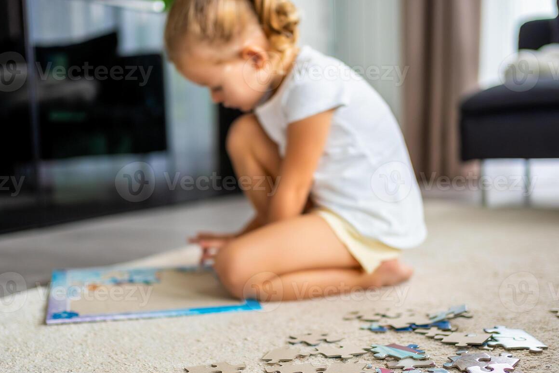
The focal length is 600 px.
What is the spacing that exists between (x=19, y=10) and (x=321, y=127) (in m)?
1.44

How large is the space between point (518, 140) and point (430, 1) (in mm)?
1776

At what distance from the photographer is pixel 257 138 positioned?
4.41 feet

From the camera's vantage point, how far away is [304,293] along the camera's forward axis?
3.81 feet

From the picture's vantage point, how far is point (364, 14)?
4018 mm

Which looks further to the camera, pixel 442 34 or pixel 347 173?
pixel 442 34

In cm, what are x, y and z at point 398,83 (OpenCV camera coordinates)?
(77, -67, 386)

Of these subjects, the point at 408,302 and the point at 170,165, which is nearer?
the point at 408,302

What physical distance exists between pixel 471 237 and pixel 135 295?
39.7 inches

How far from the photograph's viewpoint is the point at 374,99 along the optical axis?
127 centimetres

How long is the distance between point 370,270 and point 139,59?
1782 millimetres

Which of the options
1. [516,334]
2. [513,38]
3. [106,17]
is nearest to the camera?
[516,334]

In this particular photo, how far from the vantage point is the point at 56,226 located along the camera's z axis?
7.29 feet

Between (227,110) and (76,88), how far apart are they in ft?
3.51

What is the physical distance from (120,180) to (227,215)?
54 cm

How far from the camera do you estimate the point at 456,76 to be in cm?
355

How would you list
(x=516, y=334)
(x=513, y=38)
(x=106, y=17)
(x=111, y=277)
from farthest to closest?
(x=513, y=38)
(x=106, y=17)
(x=111, y=277)
(x=516, y=334)

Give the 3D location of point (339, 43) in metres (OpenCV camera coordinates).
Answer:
(0.42, -0.99, 4.13)

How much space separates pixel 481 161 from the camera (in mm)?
2369

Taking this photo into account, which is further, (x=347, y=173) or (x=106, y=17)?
(x=106, y=17)

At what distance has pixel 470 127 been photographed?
2.29m

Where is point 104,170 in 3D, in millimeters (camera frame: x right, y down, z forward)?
(-735, -68, 2533)

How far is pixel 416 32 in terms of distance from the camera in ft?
12.0
